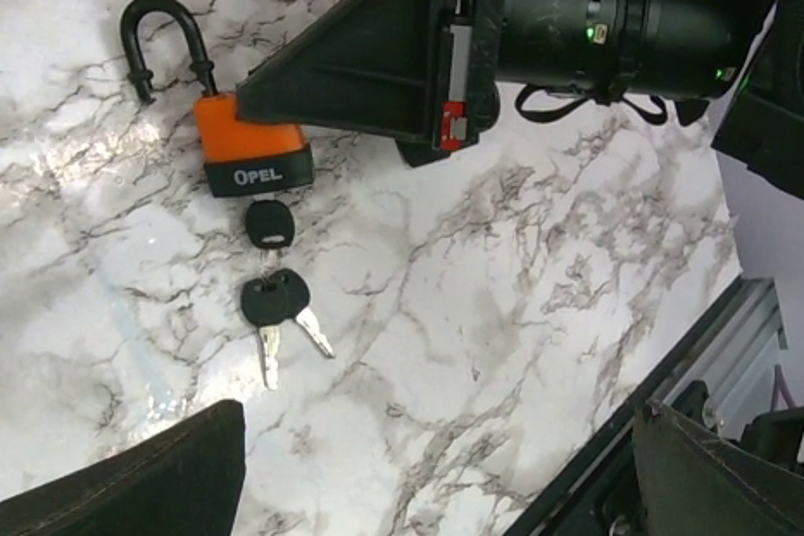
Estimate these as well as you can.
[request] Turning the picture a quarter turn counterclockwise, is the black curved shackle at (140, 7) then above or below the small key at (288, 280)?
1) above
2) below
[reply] 2) below
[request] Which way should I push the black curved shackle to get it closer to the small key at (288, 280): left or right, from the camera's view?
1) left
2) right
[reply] 2) right
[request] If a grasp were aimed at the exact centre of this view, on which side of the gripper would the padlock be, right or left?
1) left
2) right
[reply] 1) left
